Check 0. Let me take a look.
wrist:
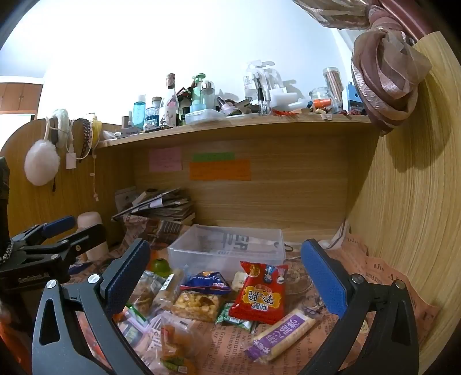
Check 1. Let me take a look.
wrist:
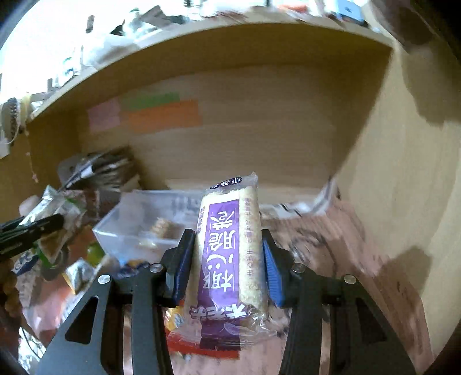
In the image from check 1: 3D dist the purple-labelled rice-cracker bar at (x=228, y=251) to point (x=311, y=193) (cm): 38.8
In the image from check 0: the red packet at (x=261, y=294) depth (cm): 24.3
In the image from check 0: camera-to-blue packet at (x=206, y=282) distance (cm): 28.7
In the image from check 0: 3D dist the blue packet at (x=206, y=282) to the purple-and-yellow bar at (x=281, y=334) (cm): 16.0
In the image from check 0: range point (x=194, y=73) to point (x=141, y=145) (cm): 32.4
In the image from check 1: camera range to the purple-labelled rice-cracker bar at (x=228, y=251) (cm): 9.4
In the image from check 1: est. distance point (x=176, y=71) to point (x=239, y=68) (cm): 13.2
